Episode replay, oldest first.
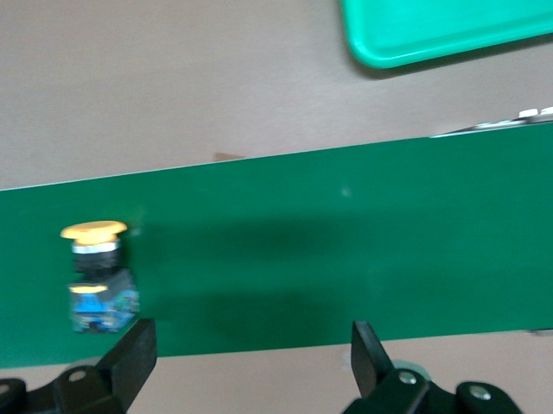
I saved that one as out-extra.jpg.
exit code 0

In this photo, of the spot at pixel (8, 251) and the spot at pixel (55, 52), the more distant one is the spot at pixel (55, 52).
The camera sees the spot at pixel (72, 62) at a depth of 31.5 cm.
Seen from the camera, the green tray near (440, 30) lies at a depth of 28.5 cm.
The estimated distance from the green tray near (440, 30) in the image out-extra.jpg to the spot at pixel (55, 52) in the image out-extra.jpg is 35.3 cm.
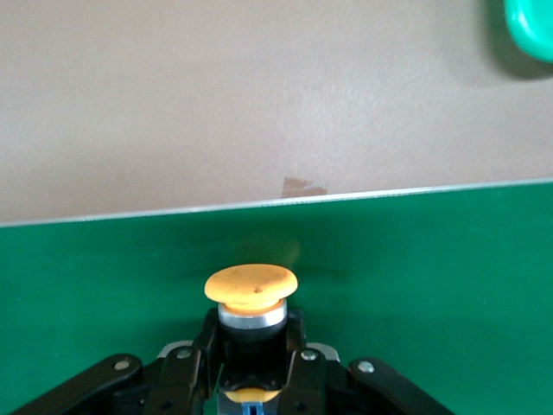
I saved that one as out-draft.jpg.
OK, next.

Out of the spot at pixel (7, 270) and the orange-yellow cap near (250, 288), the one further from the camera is the spot at pixel (7, 270).
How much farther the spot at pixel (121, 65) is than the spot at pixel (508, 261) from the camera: 8.2 cm.
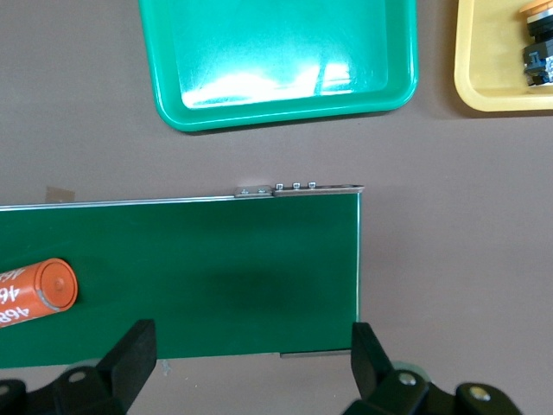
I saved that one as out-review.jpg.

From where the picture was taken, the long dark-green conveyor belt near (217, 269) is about 29.9 cm away.
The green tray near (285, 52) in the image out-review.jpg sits 33.2 cm from the camera.
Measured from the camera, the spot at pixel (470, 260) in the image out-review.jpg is 38.0 cm away.
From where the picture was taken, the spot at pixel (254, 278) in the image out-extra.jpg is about 25.4 cm away.
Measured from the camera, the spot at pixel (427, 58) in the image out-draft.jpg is 20.8 cm away.
